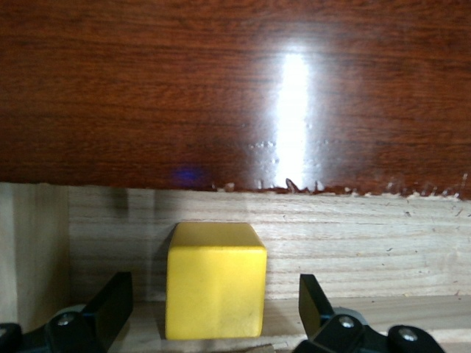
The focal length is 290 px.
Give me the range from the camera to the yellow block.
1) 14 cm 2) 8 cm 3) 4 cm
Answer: 1
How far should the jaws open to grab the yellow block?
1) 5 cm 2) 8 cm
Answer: 1
